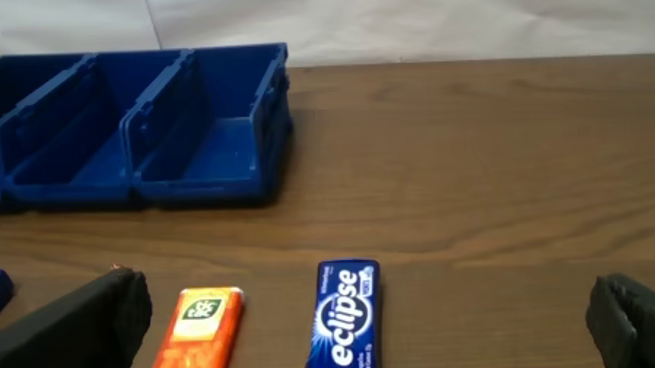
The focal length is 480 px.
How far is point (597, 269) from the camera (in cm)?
31.4
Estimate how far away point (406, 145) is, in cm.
45.3
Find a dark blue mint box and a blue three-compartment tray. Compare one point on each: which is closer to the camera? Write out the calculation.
Dark blue mint box: pixel (343, 362), depth ≈ 24.2 cm
Blue three-compartment tray: pixel (98, 127), depth ≈ 46.8 cm
Comparison: 24.2 < 46.8
Closer to the camera: dark blue mint box
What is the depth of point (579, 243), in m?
0.334
